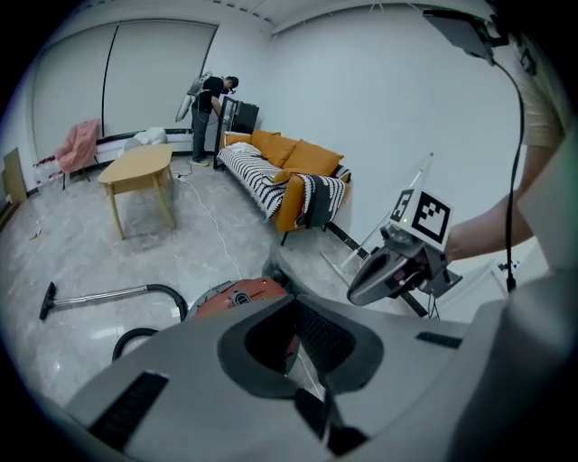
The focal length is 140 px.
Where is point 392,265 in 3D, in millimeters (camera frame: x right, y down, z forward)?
(135, 49, 156)

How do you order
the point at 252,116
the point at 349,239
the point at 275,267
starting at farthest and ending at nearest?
the point at 252,116 > the point at 349,239 > the point at 275,267

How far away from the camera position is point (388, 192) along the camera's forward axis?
96.4cm

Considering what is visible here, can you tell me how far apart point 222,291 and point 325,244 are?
108.6cm

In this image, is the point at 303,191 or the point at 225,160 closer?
the point at 303,191

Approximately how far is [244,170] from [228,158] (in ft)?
1.718

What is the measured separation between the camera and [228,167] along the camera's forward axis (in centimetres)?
144.0

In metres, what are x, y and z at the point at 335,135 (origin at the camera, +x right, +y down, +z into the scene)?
(0.437, -0.937, 1.174)

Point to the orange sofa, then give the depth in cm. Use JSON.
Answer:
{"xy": [298, 163], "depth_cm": 120.8}

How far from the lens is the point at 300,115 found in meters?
1.405

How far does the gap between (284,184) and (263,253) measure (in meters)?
0.500

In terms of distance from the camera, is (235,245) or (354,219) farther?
(354,219)

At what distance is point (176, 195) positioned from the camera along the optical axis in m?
1.117

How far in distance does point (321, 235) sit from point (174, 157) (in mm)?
2756

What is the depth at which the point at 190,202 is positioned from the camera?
1109 millimetres

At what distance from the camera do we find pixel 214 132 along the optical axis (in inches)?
79.32

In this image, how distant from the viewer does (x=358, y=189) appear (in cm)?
115.7

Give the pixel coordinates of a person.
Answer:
[212,100]

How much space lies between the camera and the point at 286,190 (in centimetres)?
80.0
